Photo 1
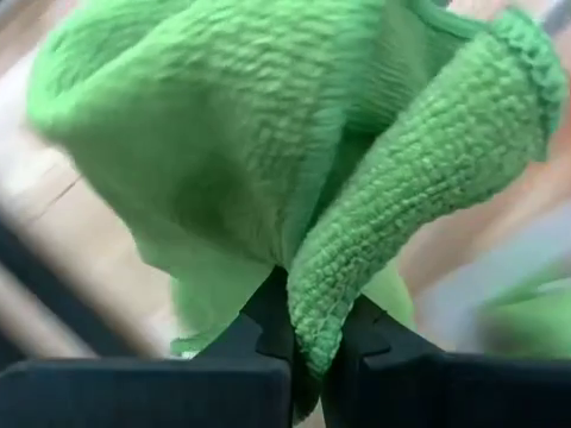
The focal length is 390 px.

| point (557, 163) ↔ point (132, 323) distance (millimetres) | 335 |
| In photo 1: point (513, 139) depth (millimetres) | 62 |
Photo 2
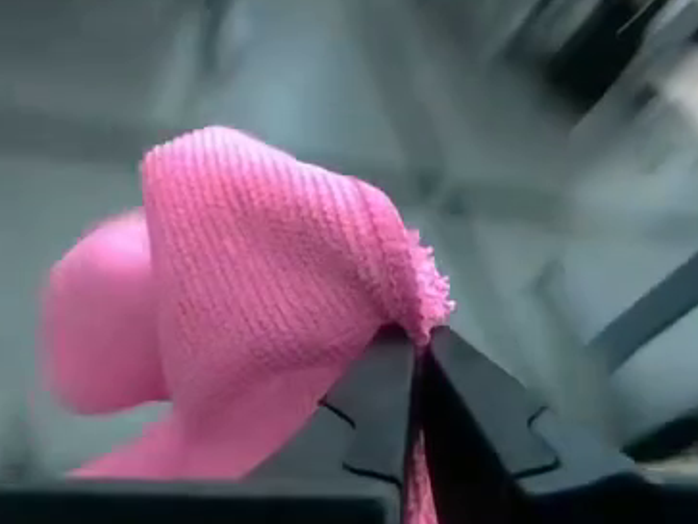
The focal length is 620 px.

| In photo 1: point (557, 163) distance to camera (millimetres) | 291 |
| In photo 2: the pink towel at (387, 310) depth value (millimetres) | 106 |
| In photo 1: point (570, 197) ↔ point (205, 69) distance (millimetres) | 314 |
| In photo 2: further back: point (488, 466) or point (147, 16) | point (147, 16) |
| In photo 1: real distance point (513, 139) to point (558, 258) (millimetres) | 276 |
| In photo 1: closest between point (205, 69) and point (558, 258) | point (205, 69) |
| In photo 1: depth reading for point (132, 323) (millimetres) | 278 |
